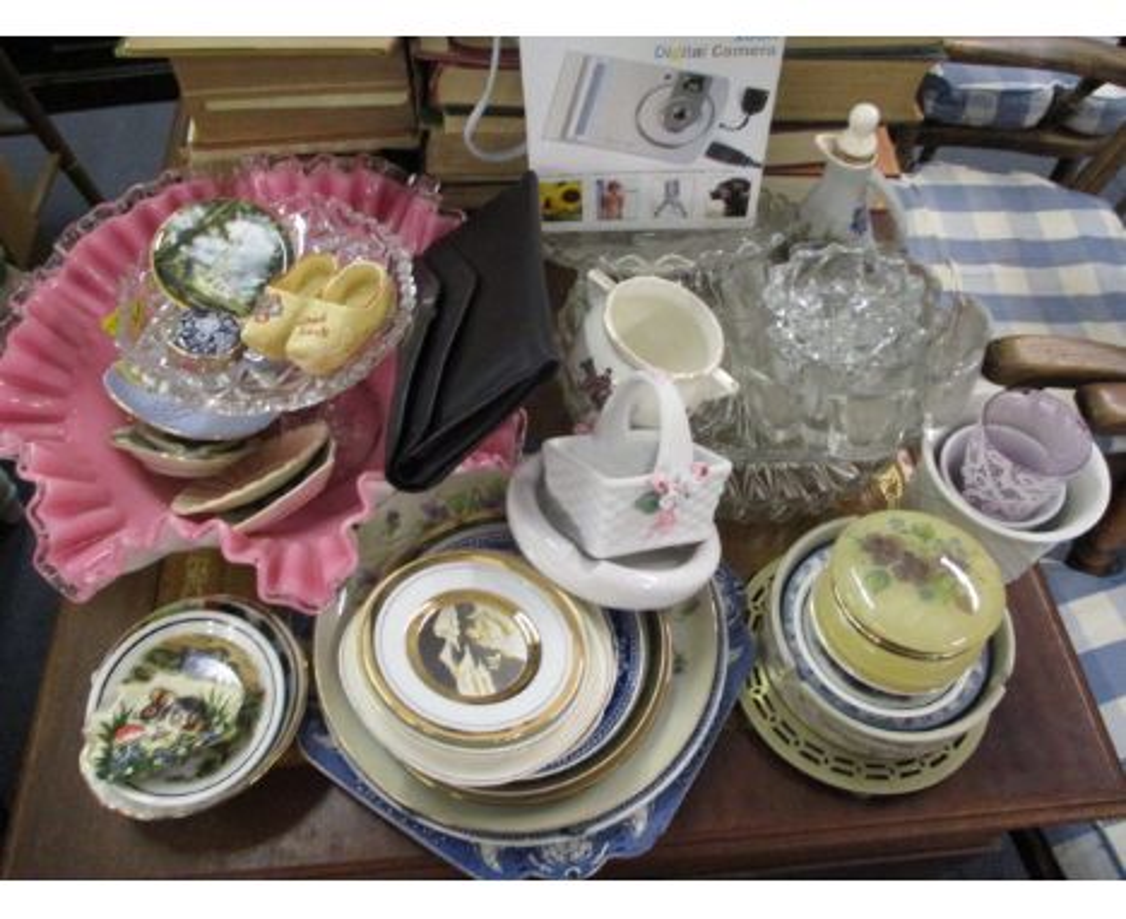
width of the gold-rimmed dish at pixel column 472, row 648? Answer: Approximately 0.144 m.
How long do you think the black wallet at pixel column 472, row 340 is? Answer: 0.213 m.
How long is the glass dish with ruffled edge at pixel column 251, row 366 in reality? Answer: 0.202 m.
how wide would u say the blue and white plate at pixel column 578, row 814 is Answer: The blue and white plate at pixel column 578, row 814: about 0.242 m.
